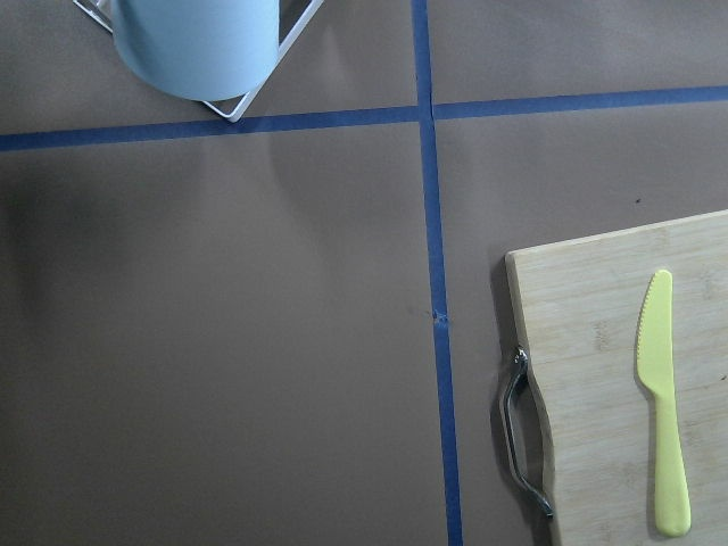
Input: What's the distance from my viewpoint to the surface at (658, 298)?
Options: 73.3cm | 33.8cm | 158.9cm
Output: 33.8cm
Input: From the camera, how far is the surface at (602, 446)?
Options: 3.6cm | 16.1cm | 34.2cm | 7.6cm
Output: 34.2cm
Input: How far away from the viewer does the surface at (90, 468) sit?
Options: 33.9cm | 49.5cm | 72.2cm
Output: 33.9cm
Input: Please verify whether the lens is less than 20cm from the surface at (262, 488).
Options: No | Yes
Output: No
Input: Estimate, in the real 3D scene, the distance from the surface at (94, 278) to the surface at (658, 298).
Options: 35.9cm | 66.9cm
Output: 35.9cm
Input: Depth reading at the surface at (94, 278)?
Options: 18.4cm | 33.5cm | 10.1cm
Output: 33.5cm
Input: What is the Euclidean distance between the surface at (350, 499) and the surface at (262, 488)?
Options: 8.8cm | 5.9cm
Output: 5.9cm
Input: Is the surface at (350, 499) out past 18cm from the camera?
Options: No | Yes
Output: Yes
